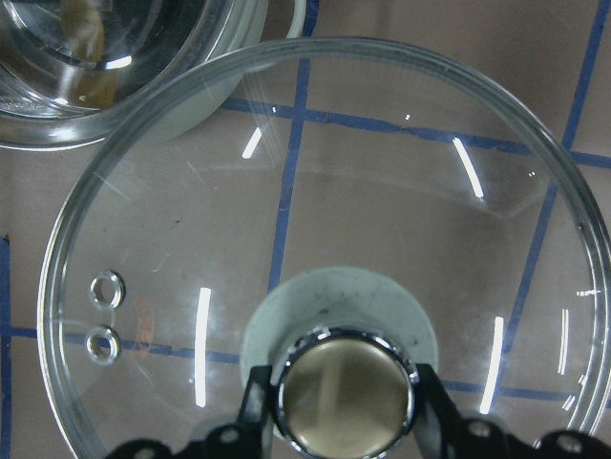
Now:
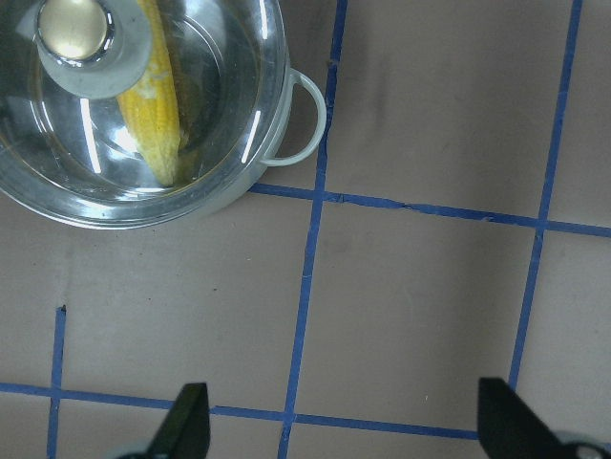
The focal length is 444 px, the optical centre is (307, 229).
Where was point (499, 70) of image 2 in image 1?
out of view
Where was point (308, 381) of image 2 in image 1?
hidden
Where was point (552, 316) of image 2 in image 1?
[563, 262]
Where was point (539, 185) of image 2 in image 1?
[565, 108]
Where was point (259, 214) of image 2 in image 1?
[228, 135]
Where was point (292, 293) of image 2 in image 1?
[267, 228]
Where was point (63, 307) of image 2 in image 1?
[5, 237]
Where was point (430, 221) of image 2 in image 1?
[431, 148]
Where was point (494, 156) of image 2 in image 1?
[514, 70]
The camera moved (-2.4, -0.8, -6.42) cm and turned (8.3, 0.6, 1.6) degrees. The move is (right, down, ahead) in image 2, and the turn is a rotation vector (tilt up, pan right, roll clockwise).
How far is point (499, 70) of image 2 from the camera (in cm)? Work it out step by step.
Same point in image 1: out of view, so can't triangulate
Estimated depth ≈ 44.6 cm
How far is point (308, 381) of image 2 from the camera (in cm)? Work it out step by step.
Same point in image 1: hidden, so can't triangulate
Estimated depth ≈ 47.1 cm
